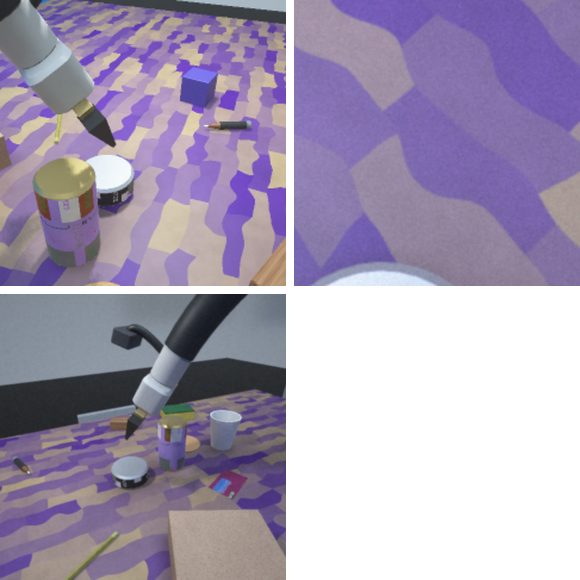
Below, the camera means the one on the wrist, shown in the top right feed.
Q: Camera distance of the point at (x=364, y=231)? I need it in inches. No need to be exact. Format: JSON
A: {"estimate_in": 11}
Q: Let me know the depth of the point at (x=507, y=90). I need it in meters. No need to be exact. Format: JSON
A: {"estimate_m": 0.31}
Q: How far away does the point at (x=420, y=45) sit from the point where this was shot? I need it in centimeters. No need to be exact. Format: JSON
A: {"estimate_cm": 32}
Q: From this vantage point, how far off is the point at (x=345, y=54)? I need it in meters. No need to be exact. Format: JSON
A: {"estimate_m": 0.32}
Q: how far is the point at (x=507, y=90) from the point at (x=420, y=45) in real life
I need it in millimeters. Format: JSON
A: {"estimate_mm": 44}
